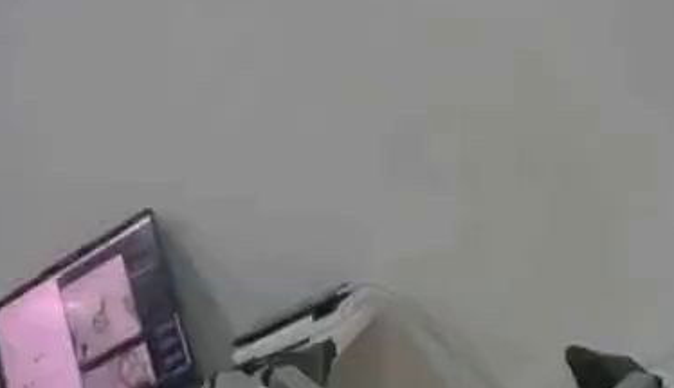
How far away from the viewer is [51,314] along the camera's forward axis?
3.151 feet

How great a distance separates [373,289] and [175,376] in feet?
0.937

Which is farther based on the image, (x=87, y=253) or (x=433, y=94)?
(x=87, y=253)

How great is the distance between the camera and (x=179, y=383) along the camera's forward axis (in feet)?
2.605

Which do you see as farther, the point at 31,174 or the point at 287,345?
the point at 31,174

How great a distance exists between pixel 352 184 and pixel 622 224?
0.323 m

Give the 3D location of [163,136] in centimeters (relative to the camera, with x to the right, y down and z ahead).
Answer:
(-23.4, -7.8, 86.7)

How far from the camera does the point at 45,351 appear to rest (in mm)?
955

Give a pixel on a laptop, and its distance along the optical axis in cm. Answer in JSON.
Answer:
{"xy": [85, 338], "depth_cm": 90.9}

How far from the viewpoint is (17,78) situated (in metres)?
0.977

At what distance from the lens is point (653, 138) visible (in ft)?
1.927

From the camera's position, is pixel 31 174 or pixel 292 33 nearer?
pixel 292 33

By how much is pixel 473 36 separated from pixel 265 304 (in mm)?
435

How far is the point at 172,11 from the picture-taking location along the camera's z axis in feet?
2.756

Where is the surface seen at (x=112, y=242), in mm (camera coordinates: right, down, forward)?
(-317, 71, 910)

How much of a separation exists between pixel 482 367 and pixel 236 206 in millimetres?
382

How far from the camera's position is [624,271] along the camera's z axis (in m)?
0.611

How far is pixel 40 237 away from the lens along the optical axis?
0.988 metres
